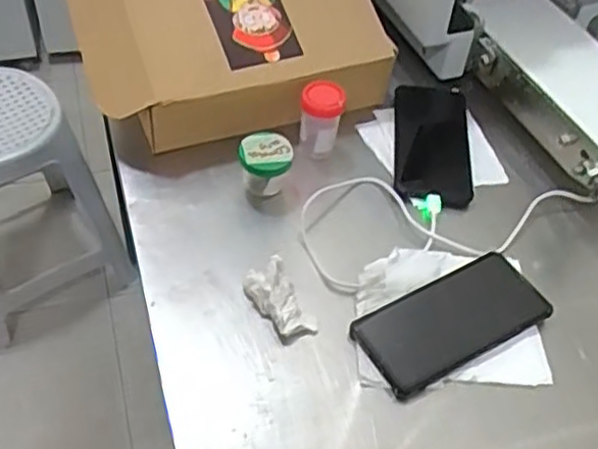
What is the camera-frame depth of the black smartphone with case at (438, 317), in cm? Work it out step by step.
Opposite edges: (371, 364), (530, 283)
True size parallel to the image plane ≈ 15.2 cm
Size in pixels = √((530 − 371)² + (364 − 283)²) = 178 px
Focal length ≈ 700 px
Distance = focal length × true size ÷ size in pixels = 700 × 15.2 ÷ 178 = 59.8 cm
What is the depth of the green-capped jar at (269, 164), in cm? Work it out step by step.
Opposite edges: (266, 131), (266, 197)
True size parallel to the image plane ≈ 6.3 cm
Size in pixels = 197 − 131 = 66 px
Distance = focal length × true size ÷ size in pixels = 700 × 6.3 ÷ 66 = 66.8 cm
